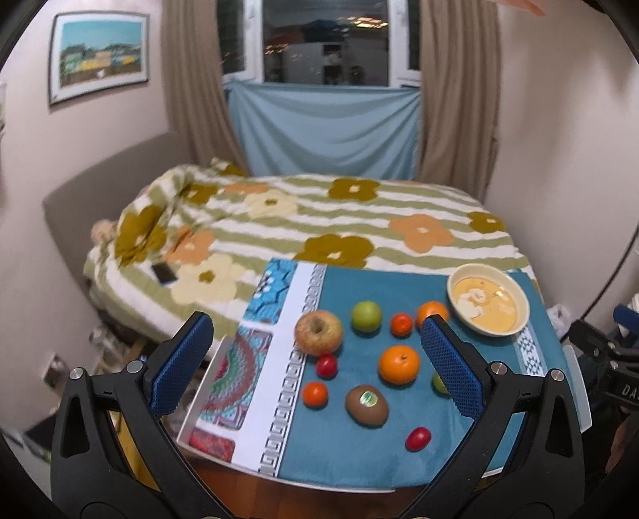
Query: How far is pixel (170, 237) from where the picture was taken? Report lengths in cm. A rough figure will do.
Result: I'd say 89 cm.
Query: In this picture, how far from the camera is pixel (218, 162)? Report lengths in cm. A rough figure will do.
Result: 165 cm from the camera.
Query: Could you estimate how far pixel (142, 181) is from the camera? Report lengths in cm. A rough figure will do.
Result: Depth: 111 cm.
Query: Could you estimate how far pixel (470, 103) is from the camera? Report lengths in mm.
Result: Maybe 1146 mm.
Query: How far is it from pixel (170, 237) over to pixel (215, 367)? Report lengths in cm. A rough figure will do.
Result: About 76 cm, straight-line.
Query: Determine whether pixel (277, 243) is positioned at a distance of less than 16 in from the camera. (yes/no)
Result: no
